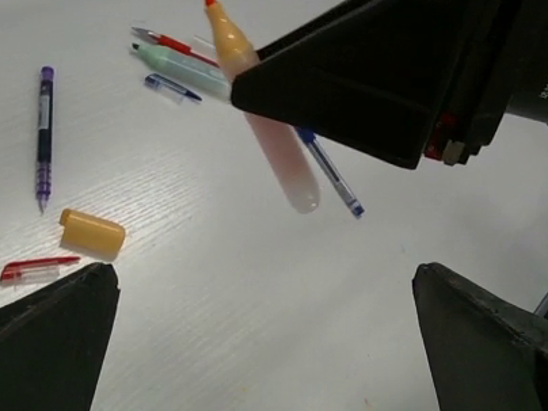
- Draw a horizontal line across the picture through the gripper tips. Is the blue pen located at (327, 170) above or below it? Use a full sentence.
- The blue pen located at (327, 170) appears above the gripper tips in the picture.
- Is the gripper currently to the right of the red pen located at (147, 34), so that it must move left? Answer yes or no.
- Yes.
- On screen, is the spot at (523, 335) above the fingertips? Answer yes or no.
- No.
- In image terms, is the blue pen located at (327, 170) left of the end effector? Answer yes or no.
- No.
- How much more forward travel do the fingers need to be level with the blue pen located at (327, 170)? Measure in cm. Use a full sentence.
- Counting only the direction the gripper points, the blue pen located at (327, 170) is ahead of the jaw tips by 27.3 cm.
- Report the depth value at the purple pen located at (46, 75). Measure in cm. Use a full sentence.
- The camera sees the purple pen located at (46, 75) at a depth of 40.8 cm.
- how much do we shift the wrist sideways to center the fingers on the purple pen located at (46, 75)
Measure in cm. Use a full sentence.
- Lining my fingers up with the purple pen located at (46, 75) takes a sideways move of 17.7 cm left.
